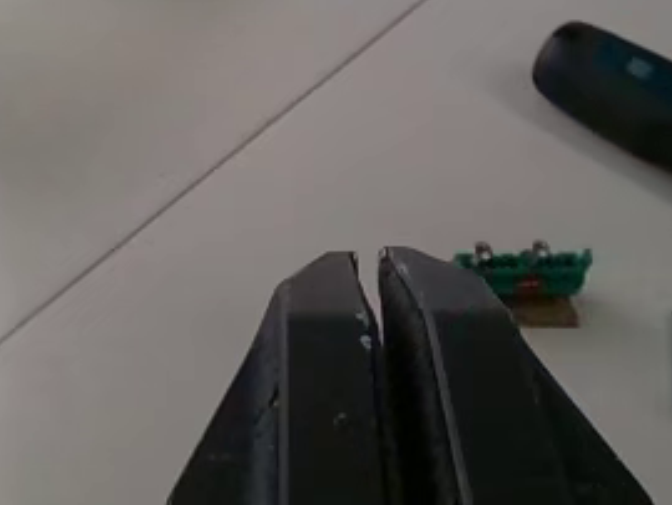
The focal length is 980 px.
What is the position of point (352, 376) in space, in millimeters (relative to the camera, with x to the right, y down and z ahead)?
(1, 9, 72)

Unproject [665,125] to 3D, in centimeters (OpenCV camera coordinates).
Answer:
(12.5, -4.9, 37.9)

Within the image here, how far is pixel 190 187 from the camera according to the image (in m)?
0.346

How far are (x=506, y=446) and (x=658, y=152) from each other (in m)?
0.345

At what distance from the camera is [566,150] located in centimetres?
39.5

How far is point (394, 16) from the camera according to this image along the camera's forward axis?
440 mm

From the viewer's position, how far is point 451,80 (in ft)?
1.353

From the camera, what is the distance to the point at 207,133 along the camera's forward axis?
365 millimetres

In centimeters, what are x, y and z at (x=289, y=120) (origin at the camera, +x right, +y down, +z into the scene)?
(-1.8, -5.1, 37.7)

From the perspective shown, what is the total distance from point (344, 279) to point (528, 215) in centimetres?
28.6

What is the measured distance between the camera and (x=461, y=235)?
0.350 metres

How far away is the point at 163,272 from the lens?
31.7cm

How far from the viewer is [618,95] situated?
15.04 inches

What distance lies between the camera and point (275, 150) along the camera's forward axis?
0.364 m

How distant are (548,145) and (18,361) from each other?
8.77 inches
